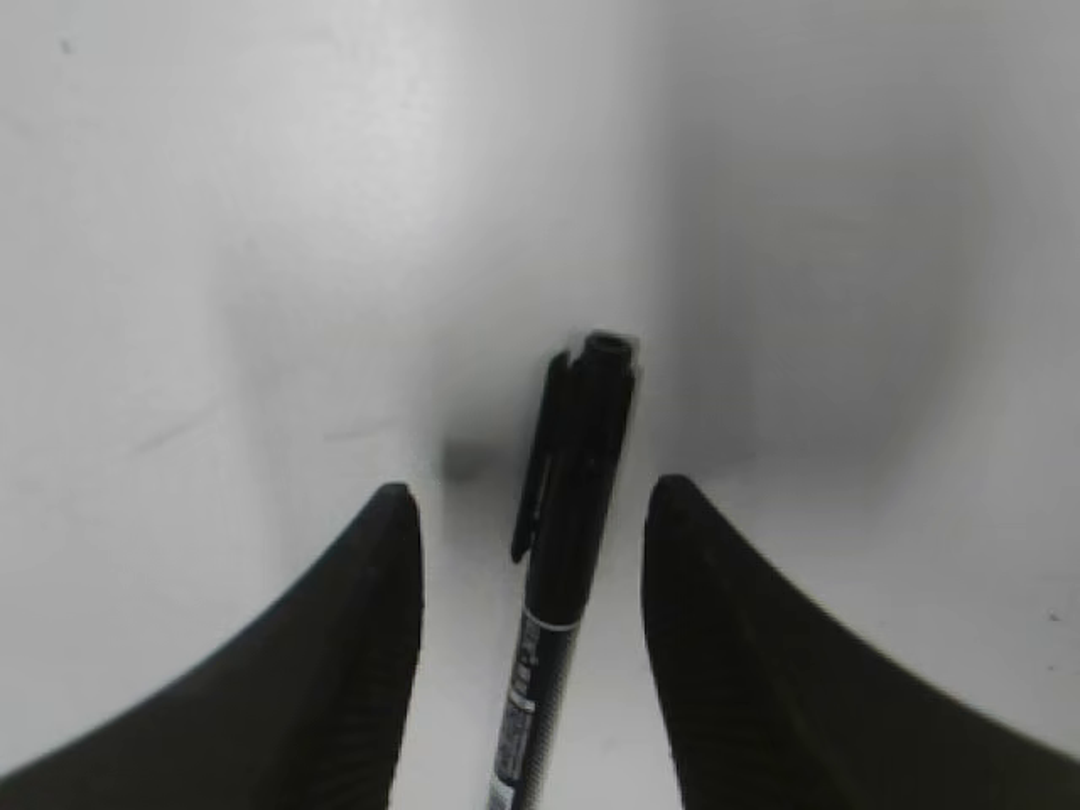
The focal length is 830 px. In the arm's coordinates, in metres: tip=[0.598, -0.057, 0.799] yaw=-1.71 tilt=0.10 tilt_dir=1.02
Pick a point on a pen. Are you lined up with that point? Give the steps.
Pen: at (571, 540)
Where the gripper would land: (539, 512)
Offset right in the picture ≈ 0.005 m
Offset up in the picture ≈ -0.004 m
Picture right, in the arm's axes = (cos(yaw), sin(yaw)) = (cos(-1.71), sin(-1.71)) = (-0.139, -0.990)
Picture up, in the arm's axes = (-sin(yaw), cos(yaw)) = (0.990, -0.139)
Move = offset right · picture right + offset up · picture up = 0.005 · (-0.139, -0.990) + (-0.004) · (0.990, -0.139) = (-0.005, -0.004) m
Target = tip + move = (0.598, -0.057) + (-0.005, -0.004) = (0.593, -0.061) m
Distance to move = √((-0.005)² + (-0.004)²) = 0.006 m
Lined up (within 0.02 m)? 0.006 < 0.02, so yes
